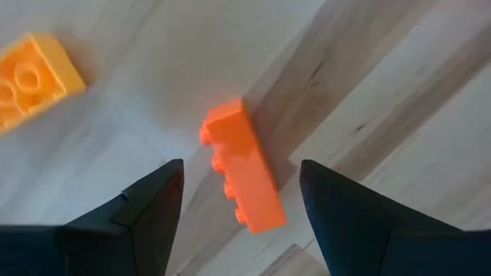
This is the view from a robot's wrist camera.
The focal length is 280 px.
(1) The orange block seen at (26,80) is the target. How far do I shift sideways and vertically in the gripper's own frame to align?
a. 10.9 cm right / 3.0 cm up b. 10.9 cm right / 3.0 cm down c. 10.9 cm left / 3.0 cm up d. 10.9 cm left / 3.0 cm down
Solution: c
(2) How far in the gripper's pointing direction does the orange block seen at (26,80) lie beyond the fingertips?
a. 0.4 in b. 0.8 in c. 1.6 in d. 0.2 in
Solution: c
